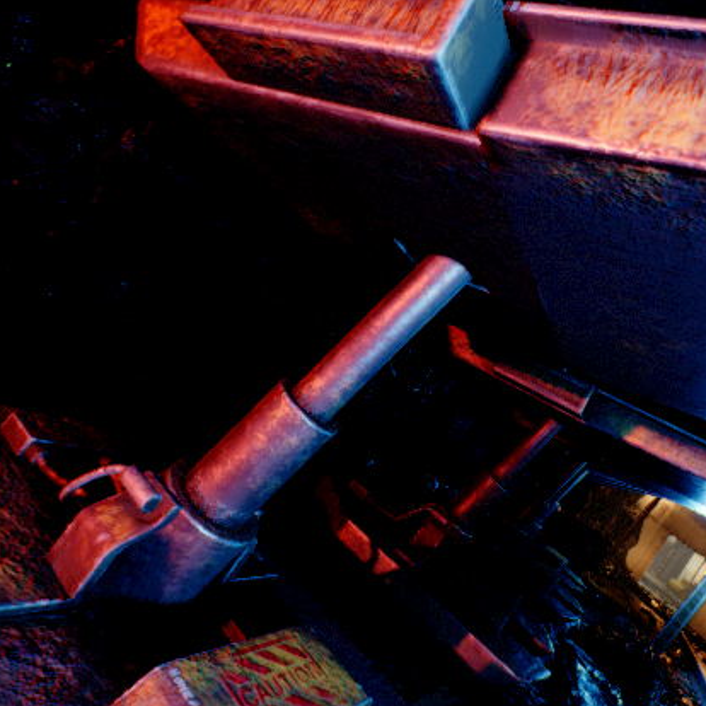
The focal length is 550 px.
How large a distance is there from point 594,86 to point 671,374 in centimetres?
120

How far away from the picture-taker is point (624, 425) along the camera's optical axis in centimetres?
333

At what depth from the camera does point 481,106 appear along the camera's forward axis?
100cm

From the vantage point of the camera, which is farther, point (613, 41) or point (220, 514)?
point (220, 514)

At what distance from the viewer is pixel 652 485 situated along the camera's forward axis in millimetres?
5758

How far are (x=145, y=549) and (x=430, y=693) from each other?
1839 millimetres

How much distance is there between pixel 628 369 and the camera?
1.90 metres

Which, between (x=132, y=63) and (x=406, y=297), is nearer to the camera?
(x=406, y=297)

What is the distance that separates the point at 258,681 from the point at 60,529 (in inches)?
35.8

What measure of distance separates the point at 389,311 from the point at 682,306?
0.89 metres

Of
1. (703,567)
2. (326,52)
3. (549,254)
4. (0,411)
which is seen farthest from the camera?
(703,567)

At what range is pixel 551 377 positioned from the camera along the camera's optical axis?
351cm

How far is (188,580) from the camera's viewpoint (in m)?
1.87

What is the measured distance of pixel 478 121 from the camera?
3.27 feet

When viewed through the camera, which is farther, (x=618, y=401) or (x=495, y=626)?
(x=495, y=626)

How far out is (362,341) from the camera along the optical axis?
71.5 inches

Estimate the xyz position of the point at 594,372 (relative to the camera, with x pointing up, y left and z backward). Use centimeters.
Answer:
(-8, -101, -218)

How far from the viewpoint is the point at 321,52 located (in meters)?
1.01

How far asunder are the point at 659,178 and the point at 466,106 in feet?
1.20

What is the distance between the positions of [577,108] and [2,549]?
6.23 ft

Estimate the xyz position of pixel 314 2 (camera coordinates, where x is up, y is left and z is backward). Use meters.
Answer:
(0.70, 0.07, -1.06)

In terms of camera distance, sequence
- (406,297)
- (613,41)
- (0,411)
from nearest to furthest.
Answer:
(613,41) < (406,297) < (0,411)

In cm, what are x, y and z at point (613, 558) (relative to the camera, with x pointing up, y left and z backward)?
(-703, -897, -1816)
